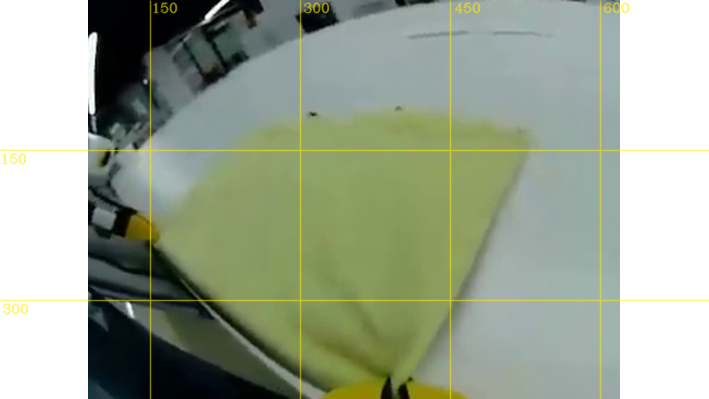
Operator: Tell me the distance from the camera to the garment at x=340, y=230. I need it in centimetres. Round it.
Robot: 18
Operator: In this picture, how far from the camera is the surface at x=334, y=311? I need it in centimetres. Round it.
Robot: 14
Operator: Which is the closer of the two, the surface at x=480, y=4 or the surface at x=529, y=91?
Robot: surface at x=529, y=91
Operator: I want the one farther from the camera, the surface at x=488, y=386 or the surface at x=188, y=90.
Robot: surface at x=188, y=90
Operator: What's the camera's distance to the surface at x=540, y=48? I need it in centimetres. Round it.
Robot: 32
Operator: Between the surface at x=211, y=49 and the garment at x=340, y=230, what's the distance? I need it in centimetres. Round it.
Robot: 691
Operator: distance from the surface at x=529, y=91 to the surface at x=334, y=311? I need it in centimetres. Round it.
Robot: 26
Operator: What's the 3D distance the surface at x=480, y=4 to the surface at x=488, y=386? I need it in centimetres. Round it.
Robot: 100
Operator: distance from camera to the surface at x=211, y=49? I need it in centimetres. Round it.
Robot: 534
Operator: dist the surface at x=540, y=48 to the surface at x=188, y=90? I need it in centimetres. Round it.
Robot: 691
